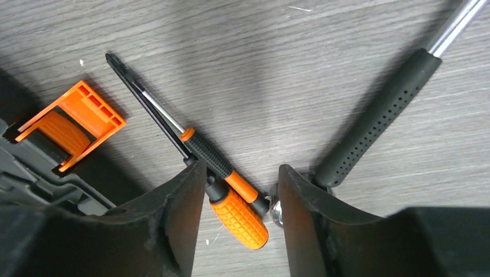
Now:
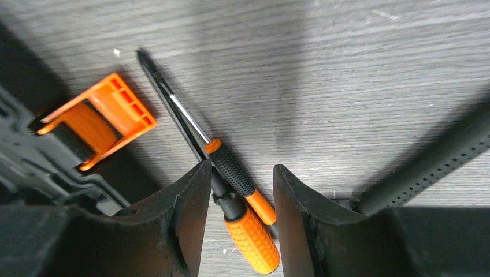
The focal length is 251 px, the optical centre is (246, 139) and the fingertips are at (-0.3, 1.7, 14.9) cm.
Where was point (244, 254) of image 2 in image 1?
[233, 232]
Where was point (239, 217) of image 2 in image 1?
[222, 198]
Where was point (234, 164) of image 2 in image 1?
[209, 149]
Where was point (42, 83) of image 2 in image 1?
[13, 97]
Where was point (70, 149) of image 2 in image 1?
[46, 153]
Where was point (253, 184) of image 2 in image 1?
[229, 166]
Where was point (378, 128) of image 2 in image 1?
[318, 105]
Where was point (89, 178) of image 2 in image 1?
[66, 179]
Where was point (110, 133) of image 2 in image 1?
[83, 136]
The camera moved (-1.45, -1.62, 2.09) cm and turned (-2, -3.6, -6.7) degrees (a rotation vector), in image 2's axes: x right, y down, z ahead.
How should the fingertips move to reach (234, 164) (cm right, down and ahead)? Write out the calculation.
In image 1: (209, 149)
Lens distortion: small
Without the rotation = (209, 149) rotated by (2, 3.6, 6.7) degrees = (225, 137)
Disparity in y = 137 − 164 = -27 px
Pixels from centre = 137 − 139 = -2 px
Depth = (focal length × move down − pixels from centre × move ahead) ÷ disparity = (251 × (-1.62) − (-2) × 2.09) ÷ (-27) = (-406.62 − (-4.18)) ÷ (-27) = -402.44 ÷ (-27) = 14.9 cm
Right of the camera = (x − centre x) × depth ÷ focal length = (234 − 246) × 14.9 ÷ 251 = -0.7 cm
Down from the camera = (y − centre y) × depth ÷ focal length = (164 − 139) × 14.9 ÷ 251 = 1.5 cm
From the fingertips = (right, down, depth) − fingertips = (-0.7, 1.5, 14.9) − (-0.3, 1.7, 14.9) = (-0.4, -0.2, 0.0) cm
Between the fingers? yes
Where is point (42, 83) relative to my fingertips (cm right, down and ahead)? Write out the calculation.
In image 1: (13, 97)
Lens distortion: small, but there's too little parallax to triangulate reliably
Depth ≈ 13.5 cm
Right of the camera = (x − centre x) × depth ÷ focal length = (42 − 246) × 13.5 ÷ 251 = -11.0 cm
Down from the camera = (y − centre y) × depth ÷ focal length = (83 − 139) × 13.5 ÷ 251 = -3.0 cm
From the fingertips = (right, down, depth) − fingertips = (-11.0, -3.0, 13.5) − (-0.3, 1.7, 14.9) = (-10.7, -4.7, -1.4) cm
Between the fingers? no
